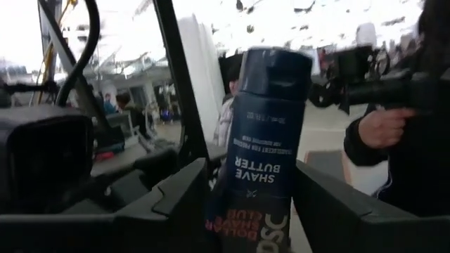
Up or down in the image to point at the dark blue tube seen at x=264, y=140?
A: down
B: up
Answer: B
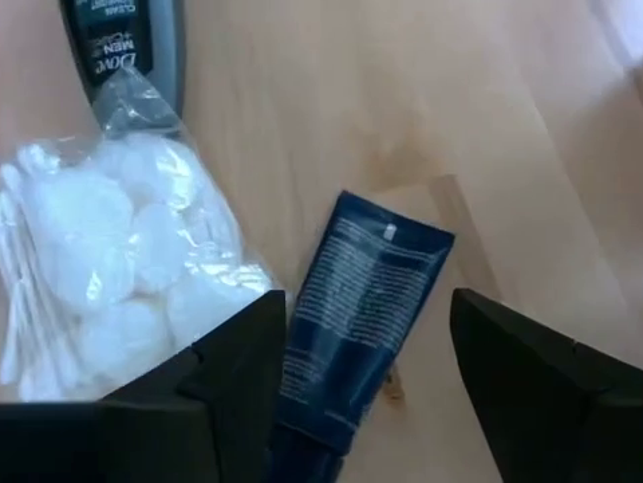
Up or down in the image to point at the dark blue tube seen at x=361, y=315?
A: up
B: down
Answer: B
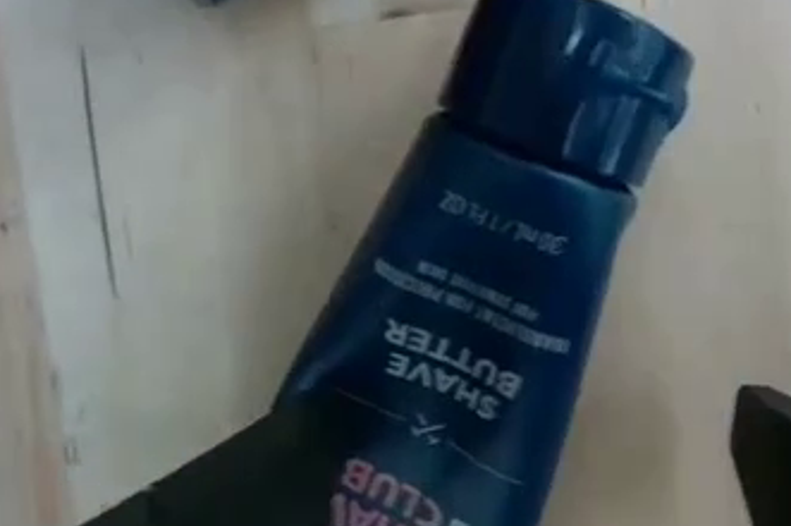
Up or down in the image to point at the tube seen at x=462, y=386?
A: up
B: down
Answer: A
